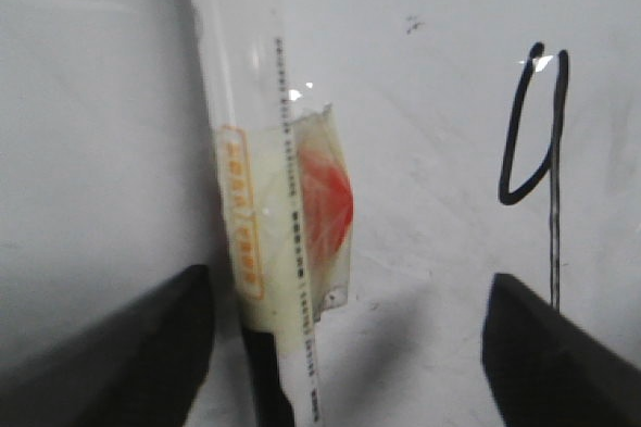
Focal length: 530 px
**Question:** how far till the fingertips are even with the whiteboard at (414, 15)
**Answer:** Roughly 3.3cm

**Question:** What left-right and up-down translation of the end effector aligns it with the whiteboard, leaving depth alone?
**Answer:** Right: 1.7cm, up: 5.8cm

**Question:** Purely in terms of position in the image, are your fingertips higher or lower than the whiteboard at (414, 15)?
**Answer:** Lower

